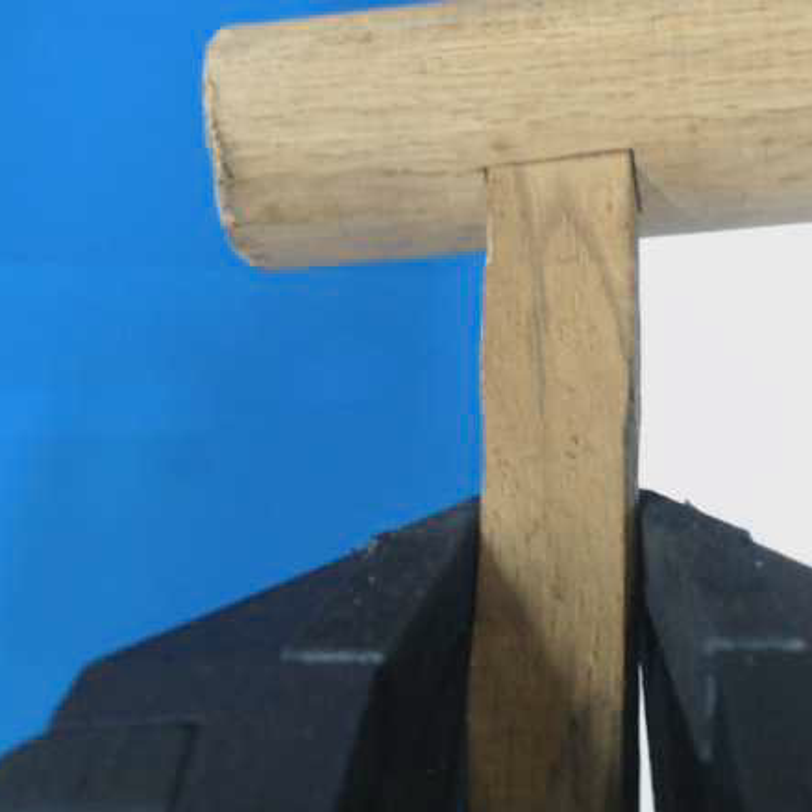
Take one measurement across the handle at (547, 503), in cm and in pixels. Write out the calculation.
True size: about 1.7 cm
Opposite edges: (481, 503), (631, 504)
Size in pixels = sqrt((631 - 481)^2 + (504 - 503)^2) = 150 px
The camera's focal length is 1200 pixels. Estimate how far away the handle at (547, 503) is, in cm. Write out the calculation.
Distance = focal length * true size / size in pixels = 1200 * 1.7 / 150 = 13.6 cm
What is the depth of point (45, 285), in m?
0.384
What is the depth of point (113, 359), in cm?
36.7
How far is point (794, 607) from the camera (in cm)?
9.7
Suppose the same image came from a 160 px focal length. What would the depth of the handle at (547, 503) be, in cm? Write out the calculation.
Distance = focal length * true size / size in pixels = 160 * 1.7 / 150 = 1.8 cm
